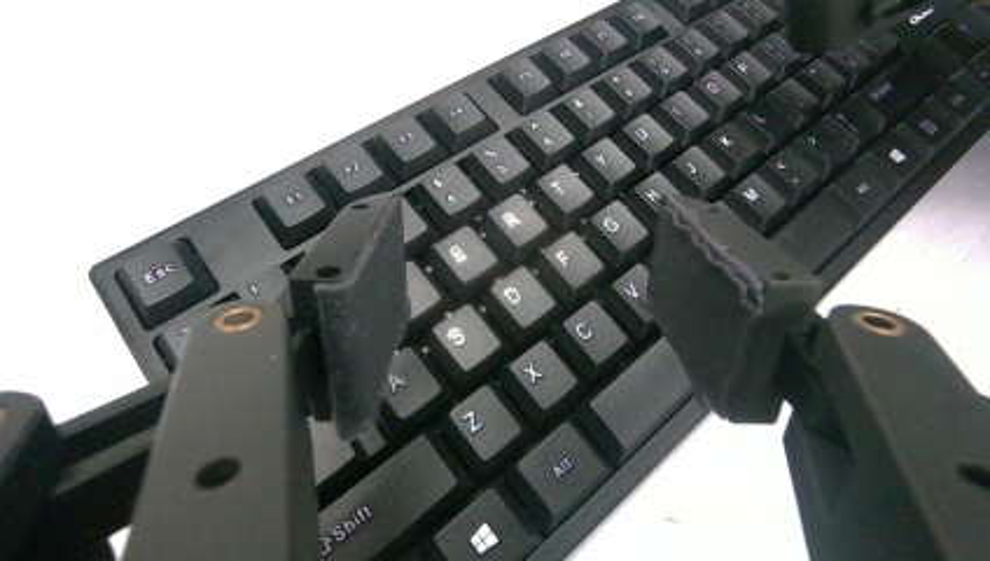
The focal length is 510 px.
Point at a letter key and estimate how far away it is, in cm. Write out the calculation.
Position in the image: (519, 220)
Edge pixels: (501, 205), (531, 252)
Span in pixels = √((531 - 501)² + (252 - 205)²) = 56 px
Real span ≈ 1.6 cm
Depth = focal length · real span / span in pixels = 510 · 1.6 / 56 = 14.6 cm
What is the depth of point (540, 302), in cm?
13.4
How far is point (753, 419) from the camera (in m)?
0.084
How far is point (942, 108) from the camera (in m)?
0.191
